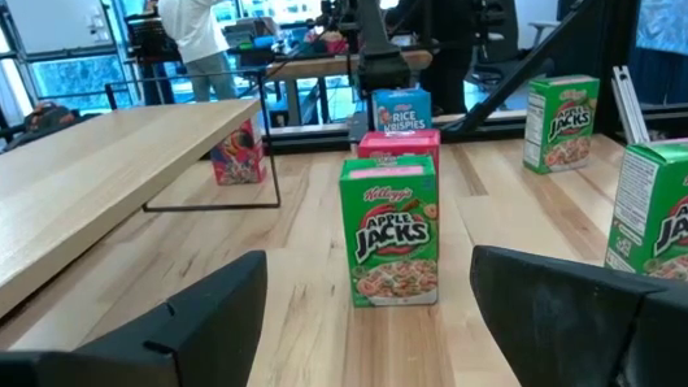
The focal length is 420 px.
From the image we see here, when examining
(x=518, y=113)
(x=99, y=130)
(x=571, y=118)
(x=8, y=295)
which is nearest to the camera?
(x=8, y=295)

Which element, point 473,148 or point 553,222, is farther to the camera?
point 473,148

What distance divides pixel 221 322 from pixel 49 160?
354mm

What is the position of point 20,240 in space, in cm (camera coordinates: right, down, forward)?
(-16.5, 2.4, 20.6)

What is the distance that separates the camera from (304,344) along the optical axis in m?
0.330

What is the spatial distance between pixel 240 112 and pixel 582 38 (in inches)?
23.07

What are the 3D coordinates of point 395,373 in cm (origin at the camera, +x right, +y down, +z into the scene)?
(3.6, 12.7, 29.7)

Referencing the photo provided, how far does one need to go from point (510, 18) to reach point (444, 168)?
1685 millimetres

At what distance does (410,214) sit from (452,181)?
11.65 inches

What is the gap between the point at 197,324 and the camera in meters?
0.066

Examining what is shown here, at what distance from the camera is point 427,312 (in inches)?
13.90

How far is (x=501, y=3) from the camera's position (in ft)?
6.360

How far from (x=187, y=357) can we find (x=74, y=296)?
0.448 meters

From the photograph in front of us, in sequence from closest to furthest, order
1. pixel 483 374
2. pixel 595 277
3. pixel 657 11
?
pixel 595 277 < pixel 483 374 < pixel 657 11

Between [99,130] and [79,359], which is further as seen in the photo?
[99,130]

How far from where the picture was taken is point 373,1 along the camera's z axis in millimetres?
767

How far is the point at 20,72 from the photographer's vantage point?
3.252m

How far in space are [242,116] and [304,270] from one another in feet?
0.575

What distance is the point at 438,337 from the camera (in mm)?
325

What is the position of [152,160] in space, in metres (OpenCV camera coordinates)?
(-0.146, -0.025, 0.315)

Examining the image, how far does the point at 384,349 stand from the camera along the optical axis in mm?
319

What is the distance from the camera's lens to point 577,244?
1.389ft

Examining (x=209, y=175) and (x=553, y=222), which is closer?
(x=553, y=222)
